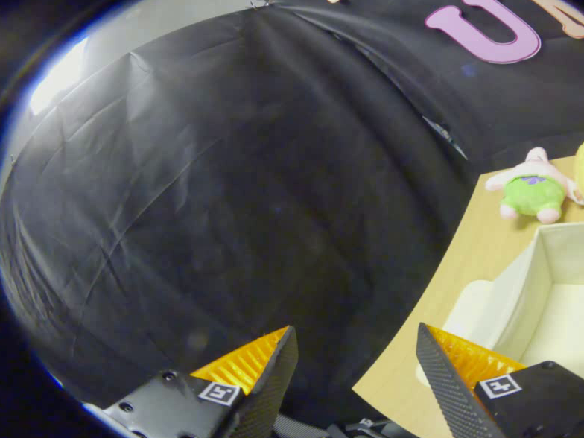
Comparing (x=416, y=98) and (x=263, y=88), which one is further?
(x=416, y=98)

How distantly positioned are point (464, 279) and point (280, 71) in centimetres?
77.6

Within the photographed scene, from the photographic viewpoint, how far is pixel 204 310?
1.544 feet

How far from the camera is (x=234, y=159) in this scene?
1.726 feet

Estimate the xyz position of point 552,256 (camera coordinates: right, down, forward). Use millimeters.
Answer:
(315, 49, 169)

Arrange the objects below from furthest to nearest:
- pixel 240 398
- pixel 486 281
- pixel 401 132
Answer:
pixel 401 132
pixel 486 281
pixel 240 398

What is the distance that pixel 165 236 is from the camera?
47.2 cm

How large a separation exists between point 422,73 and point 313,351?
40.41 inches

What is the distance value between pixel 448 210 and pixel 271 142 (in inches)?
23.58

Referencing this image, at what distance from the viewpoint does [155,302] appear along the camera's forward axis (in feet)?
1.468

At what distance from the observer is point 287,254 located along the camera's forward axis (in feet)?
1.761

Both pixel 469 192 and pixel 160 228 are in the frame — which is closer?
pixel 160 228

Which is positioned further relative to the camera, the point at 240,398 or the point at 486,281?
the point at 486,281

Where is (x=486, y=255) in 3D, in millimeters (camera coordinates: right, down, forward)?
(397, 82, 383)

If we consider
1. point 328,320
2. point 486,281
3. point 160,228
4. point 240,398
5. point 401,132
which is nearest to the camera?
point 240,398

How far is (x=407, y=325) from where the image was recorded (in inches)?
16.53

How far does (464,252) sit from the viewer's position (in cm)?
44.7

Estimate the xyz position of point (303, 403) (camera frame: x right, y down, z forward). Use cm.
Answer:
(-1.5, 55.7, 47.8)

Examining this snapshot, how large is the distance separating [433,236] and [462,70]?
644 millimetres

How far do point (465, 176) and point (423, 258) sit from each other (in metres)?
0.409

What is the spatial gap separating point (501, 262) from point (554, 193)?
0.640 ft

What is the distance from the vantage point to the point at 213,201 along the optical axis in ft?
1.647

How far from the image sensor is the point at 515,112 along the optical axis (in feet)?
1.469
